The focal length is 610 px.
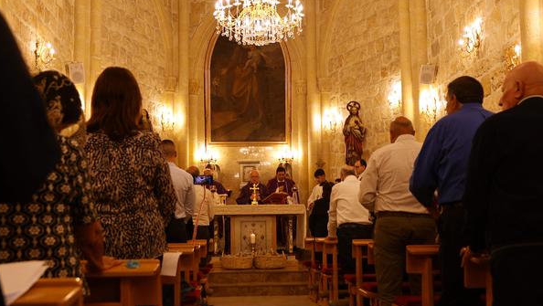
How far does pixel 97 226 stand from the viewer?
259 cm

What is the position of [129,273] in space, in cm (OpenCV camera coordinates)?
(-63, 54, 273)

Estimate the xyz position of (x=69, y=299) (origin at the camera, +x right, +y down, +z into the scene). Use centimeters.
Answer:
(-50, 36, 153)

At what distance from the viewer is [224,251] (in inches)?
559

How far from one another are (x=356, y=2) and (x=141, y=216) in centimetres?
1341

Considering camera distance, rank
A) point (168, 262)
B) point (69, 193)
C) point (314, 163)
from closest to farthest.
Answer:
point (69, 193), point (168, 262), point (314, 163)

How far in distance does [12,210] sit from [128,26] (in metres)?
12.4

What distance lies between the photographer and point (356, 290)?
6.72 meters

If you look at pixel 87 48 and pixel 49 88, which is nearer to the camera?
pixel 49 88

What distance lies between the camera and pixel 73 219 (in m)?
2.50

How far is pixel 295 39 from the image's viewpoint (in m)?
17.5

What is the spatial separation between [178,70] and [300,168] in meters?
4.31

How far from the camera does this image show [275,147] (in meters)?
17.4

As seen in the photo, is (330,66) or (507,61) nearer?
(507,61)

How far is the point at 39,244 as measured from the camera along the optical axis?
2.23 m

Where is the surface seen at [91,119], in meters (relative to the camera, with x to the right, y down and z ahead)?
(-0.97, -0.18, 3.30)

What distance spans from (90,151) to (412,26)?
10.8 m

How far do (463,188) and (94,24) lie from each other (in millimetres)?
9453

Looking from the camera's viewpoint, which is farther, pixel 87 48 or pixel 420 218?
pixel 87 48

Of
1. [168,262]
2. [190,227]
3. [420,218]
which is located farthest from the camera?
[190,227]

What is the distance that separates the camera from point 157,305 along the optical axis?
3.07 m

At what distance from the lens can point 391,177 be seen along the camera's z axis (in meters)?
5.22

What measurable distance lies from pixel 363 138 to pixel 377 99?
1.05 m
